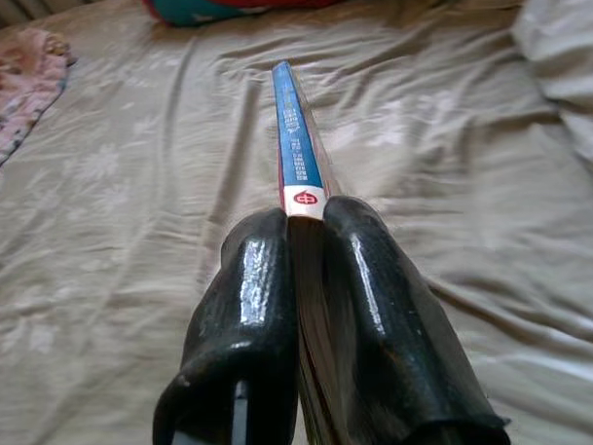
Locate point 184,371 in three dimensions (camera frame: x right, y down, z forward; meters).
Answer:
(-0.017, 0.023, 0.060)

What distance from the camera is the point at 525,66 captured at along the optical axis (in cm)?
48.7

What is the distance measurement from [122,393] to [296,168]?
1.038ft

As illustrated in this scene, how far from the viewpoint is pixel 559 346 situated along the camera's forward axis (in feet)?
0.892

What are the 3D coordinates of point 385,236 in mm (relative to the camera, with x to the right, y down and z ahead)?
(17, 3, 75)

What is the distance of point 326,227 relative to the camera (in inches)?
3.25

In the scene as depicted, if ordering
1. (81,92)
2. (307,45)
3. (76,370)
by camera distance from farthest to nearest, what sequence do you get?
(81,92) → (307,45) → (76,370)

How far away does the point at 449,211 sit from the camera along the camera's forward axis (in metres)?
0.379

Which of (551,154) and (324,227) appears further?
(551,154)

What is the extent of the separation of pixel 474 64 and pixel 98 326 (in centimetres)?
56.1

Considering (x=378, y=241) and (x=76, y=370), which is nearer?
(x=378, y=241)

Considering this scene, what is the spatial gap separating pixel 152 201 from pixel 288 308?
49.6 centimetres

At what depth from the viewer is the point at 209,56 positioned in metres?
0.772

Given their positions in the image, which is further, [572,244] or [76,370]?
[76,370]

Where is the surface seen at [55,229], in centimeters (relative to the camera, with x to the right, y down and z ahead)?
(-33.3, 0.9, 53.5)

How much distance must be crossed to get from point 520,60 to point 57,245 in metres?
0.649

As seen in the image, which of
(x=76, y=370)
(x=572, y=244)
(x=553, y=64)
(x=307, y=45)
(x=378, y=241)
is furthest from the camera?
(x=307, y=45)

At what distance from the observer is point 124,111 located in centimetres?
72.2

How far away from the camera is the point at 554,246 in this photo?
322 millimetres

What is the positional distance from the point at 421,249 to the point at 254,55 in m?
0.535

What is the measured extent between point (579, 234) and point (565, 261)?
3.2 centimetres

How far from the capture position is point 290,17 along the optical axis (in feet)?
2.601

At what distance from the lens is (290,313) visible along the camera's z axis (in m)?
0.061
